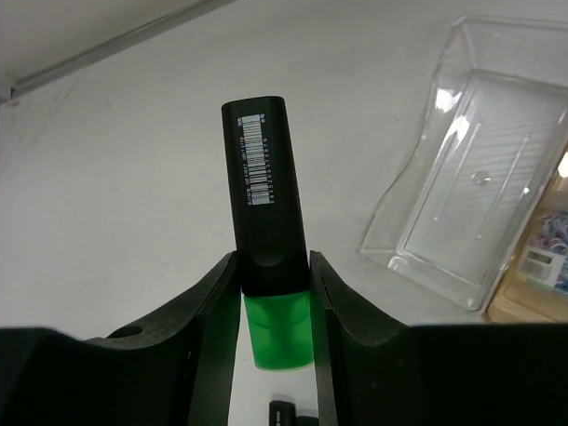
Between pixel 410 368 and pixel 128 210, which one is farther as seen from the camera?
pixel 128 210

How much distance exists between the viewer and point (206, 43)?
399 mm

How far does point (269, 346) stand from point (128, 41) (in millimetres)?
470

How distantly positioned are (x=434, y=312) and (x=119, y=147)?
39.7 cm

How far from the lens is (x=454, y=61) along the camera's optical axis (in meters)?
0.27

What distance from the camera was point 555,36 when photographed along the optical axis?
0.24 m

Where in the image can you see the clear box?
[483, 192]

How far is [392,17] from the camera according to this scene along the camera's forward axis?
30.1 centimetres

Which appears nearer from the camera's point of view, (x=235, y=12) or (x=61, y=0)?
(x=235, y=12)

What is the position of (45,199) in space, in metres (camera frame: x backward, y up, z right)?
(-0.531, 0.020, -0.345)

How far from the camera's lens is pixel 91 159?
483mm

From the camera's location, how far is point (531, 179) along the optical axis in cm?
24.2

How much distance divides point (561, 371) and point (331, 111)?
0.31 meters

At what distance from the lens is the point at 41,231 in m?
0.53

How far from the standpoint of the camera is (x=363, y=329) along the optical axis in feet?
0.24

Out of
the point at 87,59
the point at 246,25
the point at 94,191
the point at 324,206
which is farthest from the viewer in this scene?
the point at 87,59

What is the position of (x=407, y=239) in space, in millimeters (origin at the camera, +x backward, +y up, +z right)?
(-282, -20, 95)

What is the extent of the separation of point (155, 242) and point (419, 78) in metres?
0.31
